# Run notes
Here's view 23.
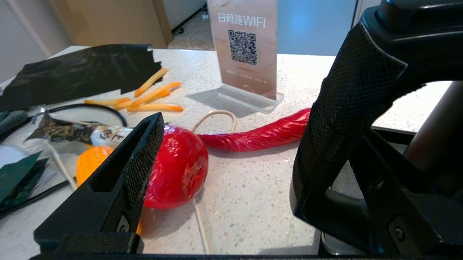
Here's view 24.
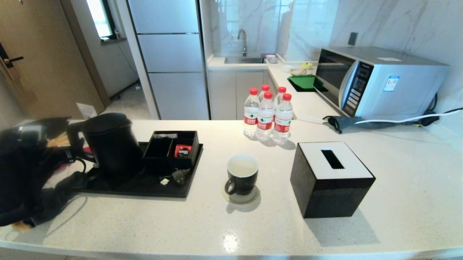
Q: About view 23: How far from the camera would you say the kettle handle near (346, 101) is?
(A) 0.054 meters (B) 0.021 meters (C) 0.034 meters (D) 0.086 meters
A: D
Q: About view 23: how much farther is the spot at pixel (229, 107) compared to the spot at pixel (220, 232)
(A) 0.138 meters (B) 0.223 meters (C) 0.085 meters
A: A
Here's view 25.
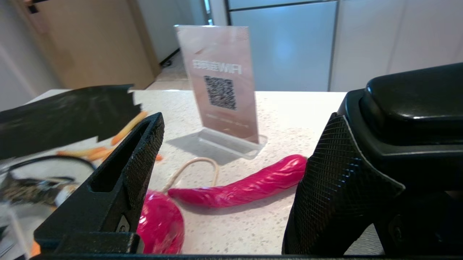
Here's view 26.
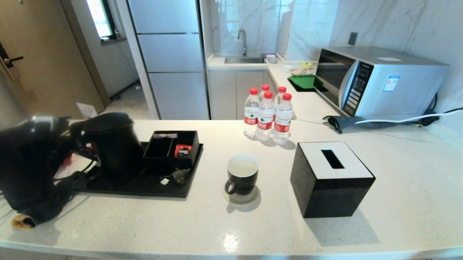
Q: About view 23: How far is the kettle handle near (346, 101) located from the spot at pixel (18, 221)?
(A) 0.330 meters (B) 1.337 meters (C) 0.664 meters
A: A
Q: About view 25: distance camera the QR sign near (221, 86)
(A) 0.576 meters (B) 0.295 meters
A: B
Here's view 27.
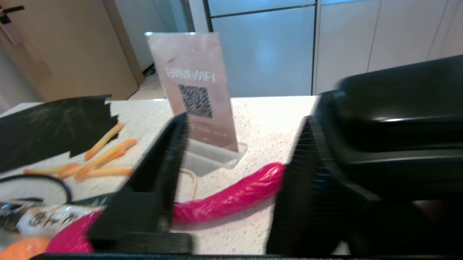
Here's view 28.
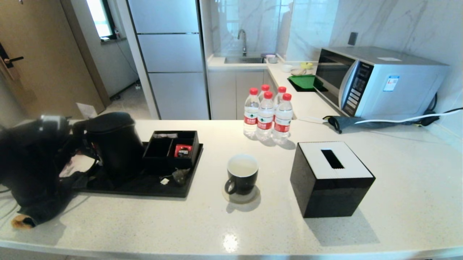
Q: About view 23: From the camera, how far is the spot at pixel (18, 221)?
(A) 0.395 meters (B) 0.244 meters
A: B
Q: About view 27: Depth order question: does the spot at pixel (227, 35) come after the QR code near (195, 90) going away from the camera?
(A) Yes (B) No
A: A
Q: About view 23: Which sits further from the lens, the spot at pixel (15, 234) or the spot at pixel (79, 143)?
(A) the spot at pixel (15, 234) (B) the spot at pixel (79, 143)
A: B
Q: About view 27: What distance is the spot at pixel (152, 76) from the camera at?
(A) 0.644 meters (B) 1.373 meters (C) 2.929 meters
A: C
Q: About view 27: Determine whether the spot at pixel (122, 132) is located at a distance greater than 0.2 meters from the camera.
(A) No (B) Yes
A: B
